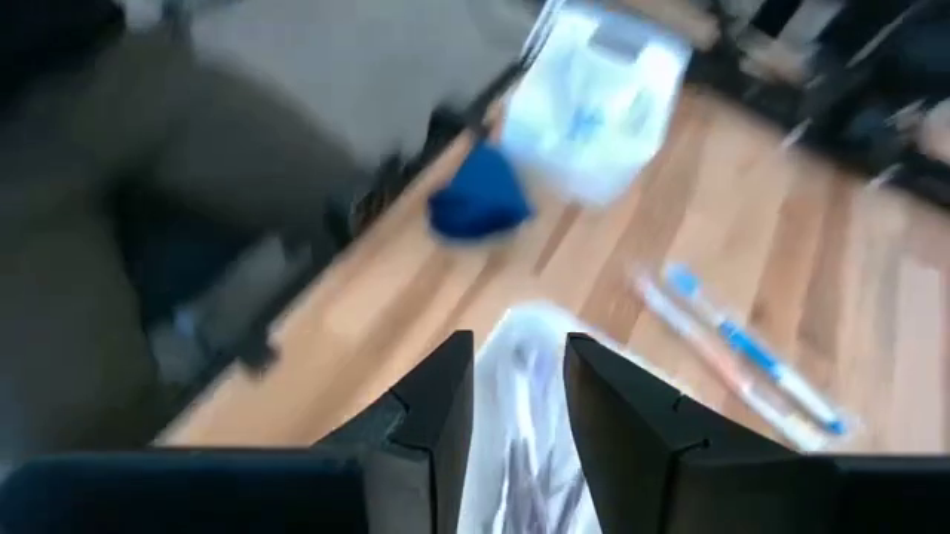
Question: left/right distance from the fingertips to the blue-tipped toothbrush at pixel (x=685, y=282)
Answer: Roughly 18.1 cm to the right.

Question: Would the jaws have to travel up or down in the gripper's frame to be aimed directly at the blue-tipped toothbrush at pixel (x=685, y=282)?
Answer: It's down in the gripper's frame.

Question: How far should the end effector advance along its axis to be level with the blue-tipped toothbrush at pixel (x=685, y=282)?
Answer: Approx. 31.1 cm.

